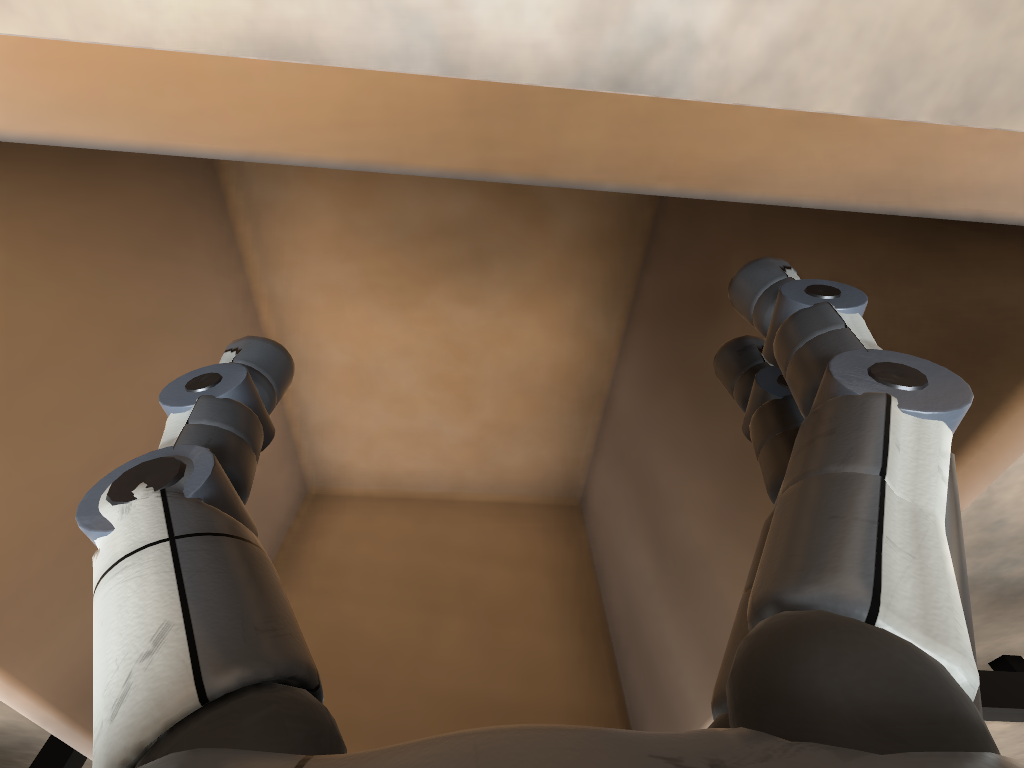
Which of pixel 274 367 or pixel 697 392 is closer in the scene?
pixel 274 367

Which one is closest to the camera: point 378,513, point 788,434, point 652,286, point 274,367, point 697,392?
point 788,434

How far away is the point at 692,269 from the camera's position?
0.23 meters

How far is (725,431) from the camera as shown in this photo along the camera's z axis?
198 mm

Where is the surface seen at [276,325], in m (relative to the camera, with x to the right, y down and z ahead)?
(-0.167, -0.042, 0.320)

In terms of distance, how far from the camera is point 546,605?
36.0cm

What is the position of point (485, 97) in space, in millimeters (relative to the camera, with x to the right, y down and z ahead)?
(-4, -39, 61)

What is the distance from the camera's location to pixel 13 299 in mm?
159

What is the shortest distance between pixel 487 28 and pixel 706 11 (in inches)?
4.35

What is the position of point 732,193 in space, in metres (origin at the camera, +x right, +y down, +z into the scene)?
(0.034, -0.029, 0.070)

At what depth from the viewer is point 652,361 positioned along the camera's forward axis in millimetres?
275

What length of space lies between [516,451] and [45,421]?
293 mm

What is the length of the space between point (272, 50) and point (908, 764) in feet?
1.05

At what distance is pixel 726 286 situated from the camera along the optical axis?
0.20 metres

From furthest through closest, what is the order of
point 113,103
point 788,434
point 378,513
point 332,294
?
point 378,513 → point 332,294 → point 788,434 → point 113,103

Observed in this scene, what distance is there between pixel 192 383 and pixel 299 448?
311 mm

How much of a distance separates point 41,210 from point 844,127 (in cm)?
24.4

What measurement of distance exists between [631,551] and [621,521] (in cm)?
2.4

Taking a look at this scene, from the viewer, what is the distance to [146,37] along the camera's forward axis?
9.06 inches

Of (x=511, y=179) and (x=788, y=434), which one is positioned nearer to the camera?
(x=511, y=179)

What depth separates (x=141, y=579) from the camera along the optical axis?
0.194ft

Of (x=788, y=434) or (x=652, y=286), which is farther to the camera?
(x=652, y=286)

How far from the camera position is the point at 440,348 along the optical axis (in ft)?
1.09
